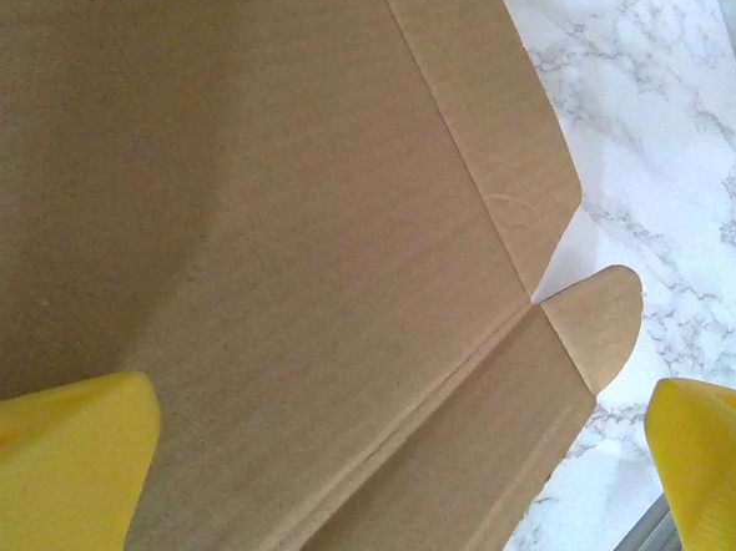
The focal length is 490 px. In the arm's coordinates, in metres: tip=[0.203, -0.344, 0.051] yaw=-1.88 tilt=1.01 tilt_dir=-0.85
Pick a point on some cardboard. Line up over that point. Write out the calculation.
Cardboard: at (295, 188)
Going straight down, the gripper lands at: (302, 399)
Error right in the picture ≈ -0.008 m
Error up in the picture ≈ 0.056 m
Picture right, in the arm's axes = (cos(yaw), sin(yaw)) = (cos(-1.88), sin(-1.88)) = (-0.304, -0.953)
Picture up, in the arm's axes = (-sin(yaw), cos(yaw)) = (0.953, -0.304)
Move = error right × picture right + error up × picture up = -0.008 × (-0.304, -0.953) + 0.056 × (0.953, -0.304) = (0.056, -0.009) m
Target = tip + move = (0.203, -0.344) + (0.056, -0.009) = (0.259, -0.353) m
Distance to move = √(0.056² + (-0.009)²) = 0.057 m
Lined up before moving (within 0.02 m)? 0.057 ≥ 0.02, so no
